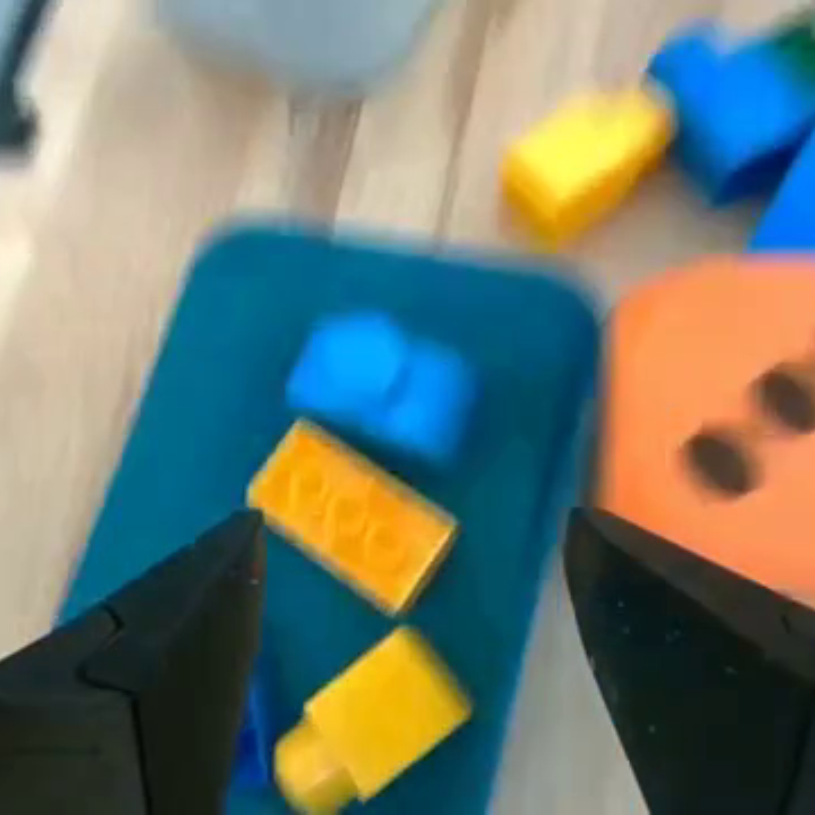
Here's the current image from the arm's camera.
Operator: From the viewpoint of someone looking back toward the camera, is the orange die at (793,442) left of the yellow brick at (374,714)?
Robot: Yes
Operator: With the camera turned upside down around its lens axis, which side of the orange brick at (349,515) would the orange die at (793,442) be on, left or right?
Robot: Left
Operator: Working up from the photo's lower edge, would the yellow brick at (374,714) be met sooner than the orange brick at (349,515)?
Robot: Yes
Operator: Scanning the photo from top to bottom, do you reach the yellow brick at (374,714) after the blue brick at (381,379)?
Robot: Yes
